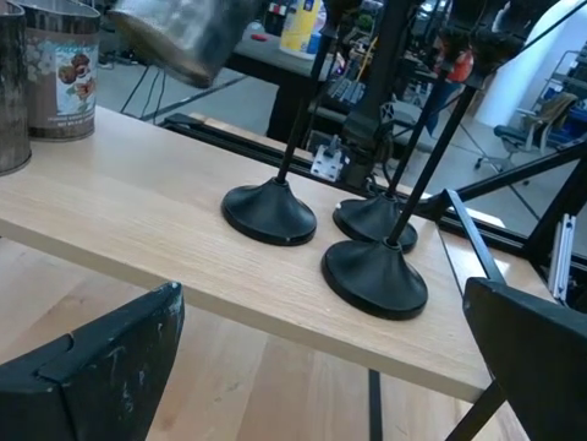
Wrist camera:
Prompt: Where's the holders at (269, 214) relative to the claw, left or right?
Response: left

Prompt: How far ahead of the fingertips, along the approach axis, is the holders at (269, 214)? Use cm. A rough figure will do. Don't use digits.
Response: fifteen centimetres

